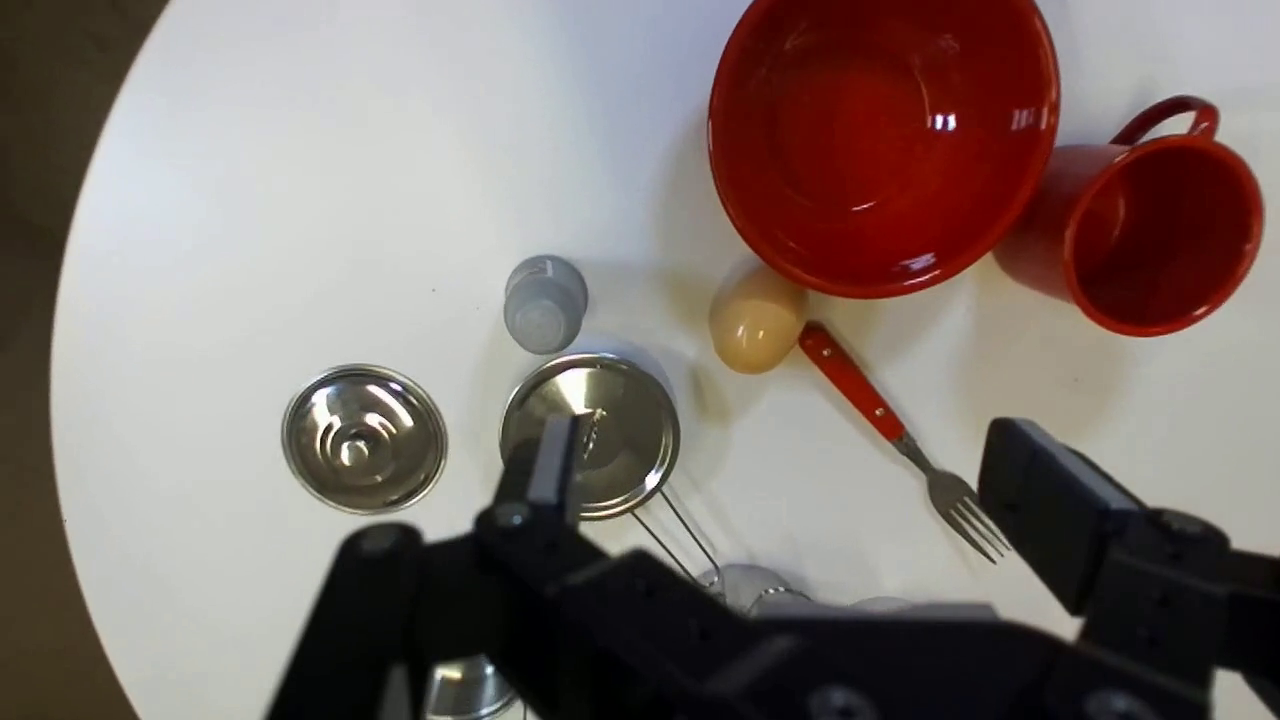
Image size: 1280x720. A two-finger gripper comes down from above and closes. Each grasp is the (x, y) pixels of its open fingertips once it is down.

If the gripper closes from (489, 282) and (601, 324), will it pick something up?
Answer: Yes

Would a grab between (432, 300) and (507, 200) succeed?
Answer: No

